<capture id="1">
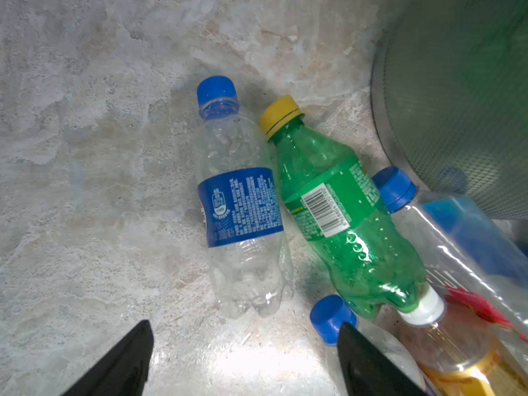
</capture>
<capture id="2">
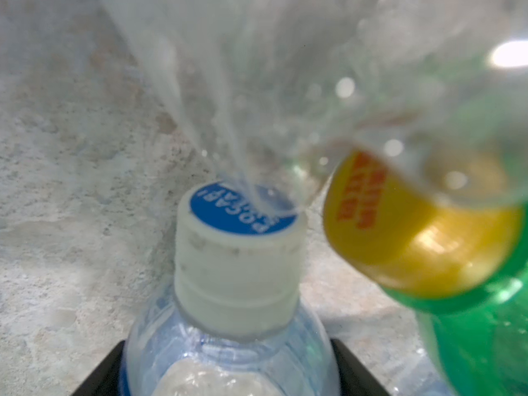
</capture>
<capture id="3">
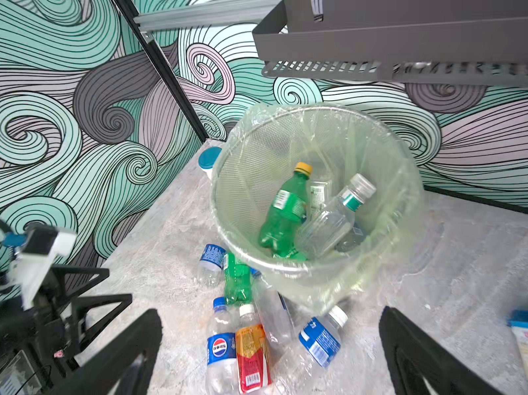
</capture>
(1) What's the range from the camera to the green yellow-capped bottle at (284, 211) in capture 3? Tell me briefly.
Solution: 39.8 cm, roughly.
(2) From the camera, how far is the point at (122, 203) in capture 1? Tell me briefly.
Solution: The depth is 17.5 cm.
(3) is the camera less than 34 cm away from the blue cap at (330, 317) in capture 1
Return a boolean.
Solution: true
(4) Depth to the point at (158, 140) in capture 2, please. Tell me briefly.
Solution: 8.1 cm, roughly.
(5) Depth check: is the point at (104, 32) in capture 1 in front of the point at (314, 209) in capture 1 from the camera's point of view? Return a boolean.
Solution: false
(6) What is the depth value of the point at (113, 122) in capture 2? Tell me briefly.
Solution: I'd say 7.7 cm.
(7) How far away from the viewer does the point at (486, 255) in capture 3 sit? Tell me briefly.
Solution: It's roughly 42.3 cm from the lens.
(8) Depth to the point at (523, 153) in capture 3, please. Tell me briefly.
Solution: Depth: 40.1 cm.
